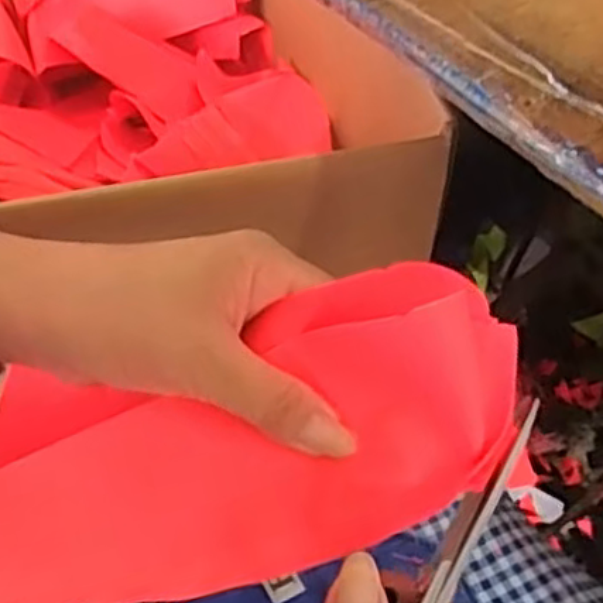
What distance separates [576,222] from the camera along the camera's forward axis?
1.027 meters

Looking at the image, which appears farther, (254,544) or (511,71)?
(511,71)

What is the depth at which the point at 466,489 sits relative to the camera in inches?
11.78

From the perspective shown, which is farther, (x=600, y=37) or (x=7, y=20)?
(x=7, y=20)

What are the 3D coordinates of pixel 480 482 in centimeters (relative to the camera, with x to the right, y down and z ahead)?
(6.0, 6.0, 29.9)

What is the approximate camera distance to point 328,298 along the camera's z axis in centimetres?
30.9

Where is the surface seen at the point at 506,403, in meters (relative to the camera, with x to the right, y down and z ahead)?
(0.069, 0.034, 0.301)

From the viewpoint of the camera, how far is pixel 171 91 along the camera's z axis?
0.749 m

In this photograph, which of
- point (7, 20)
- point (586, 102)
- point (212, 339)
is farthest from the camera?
point (7, 20)

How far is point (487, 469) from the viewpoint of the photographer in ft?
0.981

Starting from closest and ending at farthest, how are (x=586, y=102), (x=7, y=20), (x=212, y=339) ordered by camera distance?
(x=212, y=339) < (x=586, y=102) < (x=7, y=20)

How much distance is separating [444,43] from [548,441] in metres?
0.757

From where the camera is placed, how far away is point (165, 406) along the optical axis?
314 millimetres

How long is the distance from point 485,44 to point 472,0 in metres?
0.029

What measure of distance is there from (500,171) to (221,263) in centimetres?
75.0

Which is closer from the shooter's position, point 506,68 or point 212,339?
point 212,339

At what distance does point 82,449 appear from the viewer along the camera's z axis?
30.6cm

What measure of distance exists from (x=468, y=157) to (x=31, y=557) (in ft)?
2.586

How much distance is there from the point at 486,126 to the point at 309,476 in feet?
0.594

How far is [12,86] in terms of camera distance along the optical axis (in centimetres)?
71.6

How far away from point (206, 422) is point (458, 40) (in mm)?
217

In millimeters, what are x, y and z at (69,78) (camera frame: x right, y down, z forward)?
(-217, -209, 782)

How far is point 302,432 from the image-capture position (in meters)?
0.305
